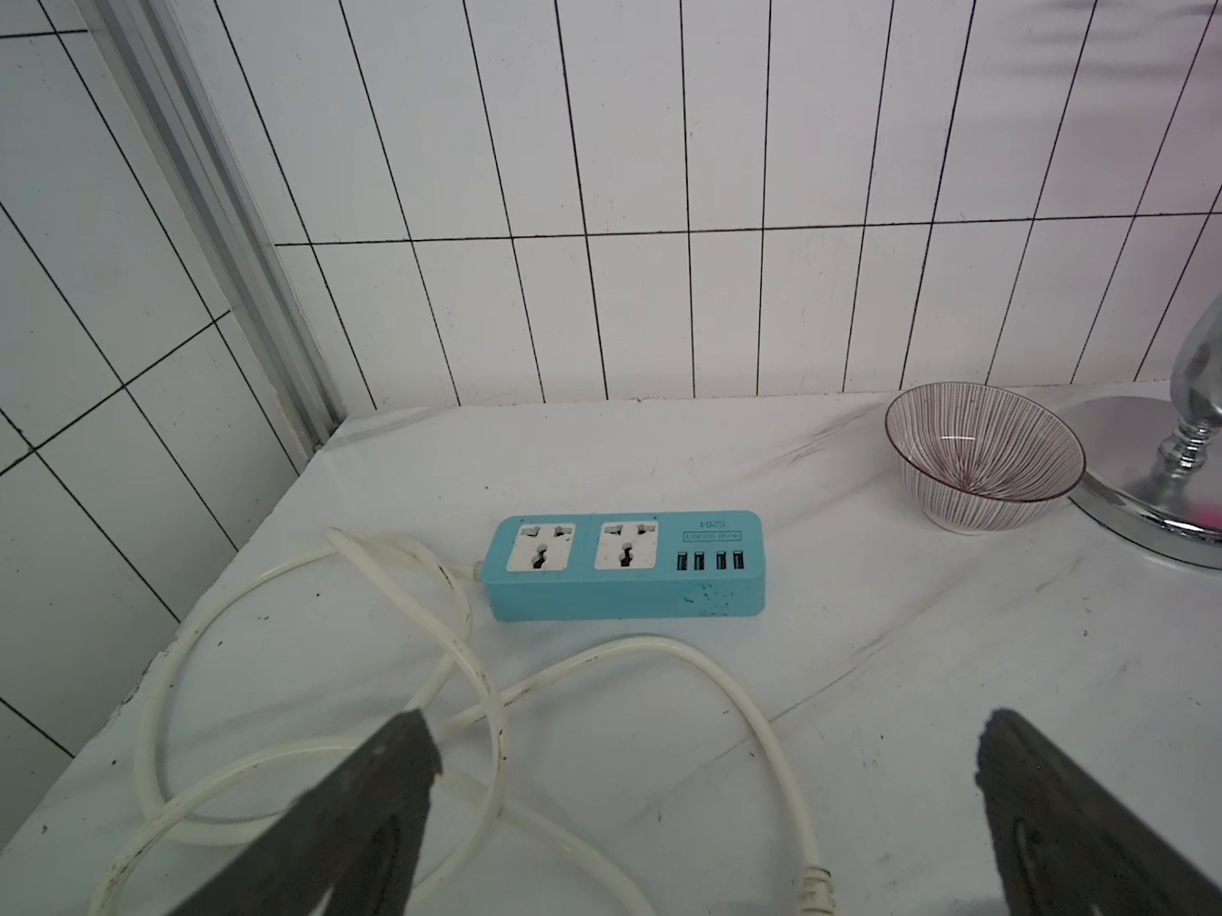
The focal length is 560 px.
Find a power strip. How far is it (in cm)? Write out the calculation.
Pixel: (570, 567)
Edges: (482, 568), (764, 563)
Apparent size = √((764 − 482)² + (568 − 563)²) = 282 px
Real size ≈ 15.3 cm
Distance = focal length × real size / apparent size = 560 × 15.3 / 282 = 30.4 cm
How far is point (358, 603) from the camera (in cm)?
32.4
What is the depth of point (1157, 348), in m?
0.477
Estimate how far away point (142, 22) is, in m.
0.326
